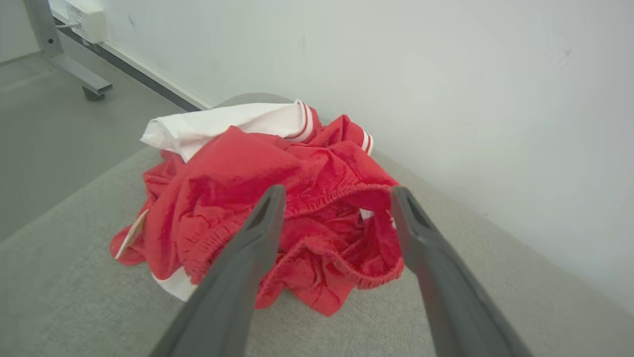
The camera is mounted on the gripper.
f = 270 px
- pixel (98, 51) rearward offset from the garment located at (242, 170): 59.3 cm
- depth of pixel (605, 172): 44.5 cm
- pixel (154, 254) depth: 18.3 cm
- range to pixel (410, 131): 55.1 cm
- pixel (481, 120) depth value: 48.4 cm
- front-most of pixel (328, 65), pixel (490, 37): pixel (490, 37)
